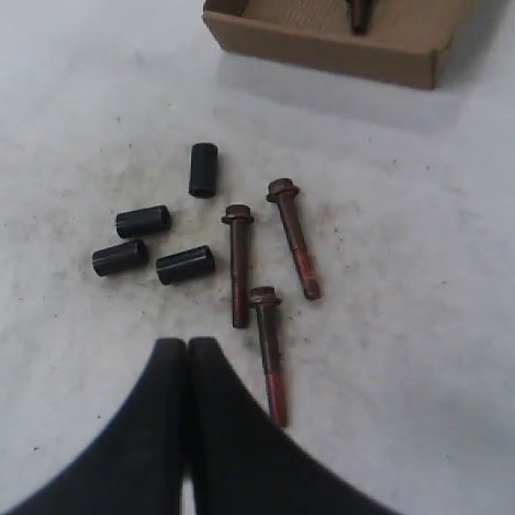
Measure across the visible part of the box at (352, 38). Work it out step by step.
Real size ≈ 15.3 cm
Opposite edges: (215, 38), (451, 38)
Size in pixels = 451 - 215 = 236 px
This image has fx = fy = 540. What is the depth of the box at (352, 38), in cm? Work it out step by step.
Depth = focal length × real size / size in pixels = 540 × 15.3 / 236 = 35.0 cm
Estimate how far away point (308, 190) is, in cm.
33.2
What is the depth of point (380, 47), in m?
0.304
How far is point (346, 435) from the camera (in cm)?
27.8
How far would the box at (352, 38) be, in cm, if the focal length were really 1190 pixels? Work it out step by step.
Depth = focal length × real size / size in pixels = 1190 × 15.3 / 236 = 77.1 cm
